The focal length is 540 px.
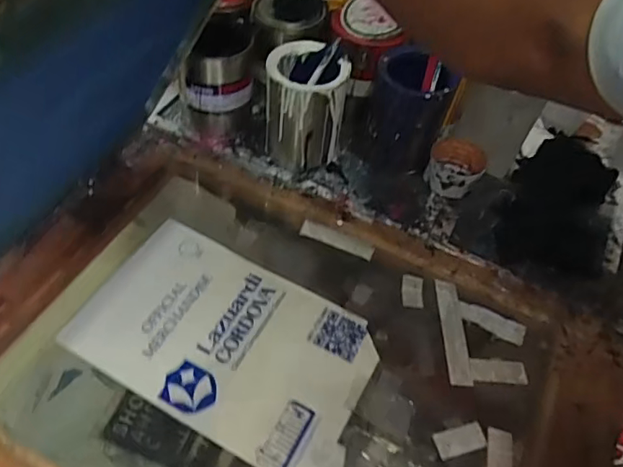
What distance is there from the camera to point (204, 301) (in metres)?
0.626

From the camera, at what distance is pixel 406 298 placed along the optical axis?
665 mm

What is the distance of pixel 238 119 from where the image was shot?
782 mm

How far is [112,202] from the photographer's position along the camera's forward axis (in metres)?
0.727

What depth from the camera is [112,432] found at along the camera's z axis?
3.509ft

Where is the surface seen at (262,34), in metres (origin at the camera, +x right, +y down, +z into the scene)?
(-0.065, -0.257, 0.711)

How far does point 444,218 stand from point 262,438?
1.241ft

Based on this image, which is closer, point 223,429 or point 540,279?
point 223,429

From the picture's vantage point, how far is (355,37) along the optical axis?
2.438 feet

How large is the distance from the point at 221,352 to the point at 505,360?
1.051 ft

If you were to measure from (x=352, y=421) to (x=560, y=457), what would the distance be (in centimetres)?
20.5

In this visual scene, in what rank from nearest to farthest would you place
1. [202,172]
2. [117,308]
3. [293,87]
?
[117,308]
[293,87]
[202,172]

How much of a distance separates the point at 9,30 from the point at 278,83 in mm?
457

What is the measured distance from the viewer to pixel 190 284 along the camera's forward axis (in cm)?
63.7

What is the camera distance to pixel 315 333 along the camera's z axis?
0.617m

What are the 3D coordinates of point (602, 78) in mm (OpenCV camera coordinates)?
(171, -91, 335)

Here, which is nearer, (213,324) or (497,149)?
(213,324)

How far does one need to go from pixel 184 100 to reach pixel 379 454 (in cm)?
55.3

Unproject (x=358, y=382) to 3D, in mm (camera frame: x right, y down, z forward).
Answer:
(49, 162, 584)

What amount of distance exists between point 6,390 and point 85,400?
16.0 centimetres

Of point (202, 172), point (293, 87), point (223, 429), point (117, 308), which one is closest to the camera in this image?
point (223, 429)

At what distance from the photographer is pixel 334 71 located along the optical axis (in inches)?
28.68

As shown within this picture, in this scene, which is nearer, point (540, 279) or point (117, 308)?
point (117, 308)
